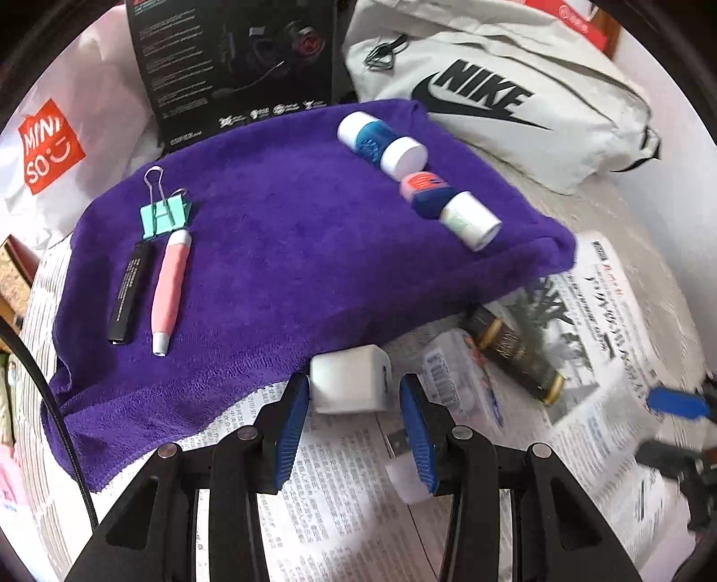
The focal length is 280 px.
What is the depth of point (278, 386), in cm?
13.4
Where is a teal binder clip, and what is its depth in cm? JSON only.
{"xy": [164, 215], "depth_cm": 16.5}
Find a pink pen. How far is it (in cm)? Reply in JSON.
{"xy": [168, 291], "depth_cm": 13.8}
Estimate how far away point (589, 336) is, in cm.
15.0
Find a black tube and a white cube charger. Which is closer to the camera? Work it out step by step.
Black tube: at (130, 291), depth ≈ 13.9 cm
White cube charger: at (350, 385), depth ≈ 10.9 cm
Compare the depths: 10.9 < 13.9
Closer to the camera: white cube charger
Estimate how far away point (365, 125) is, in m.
0.19
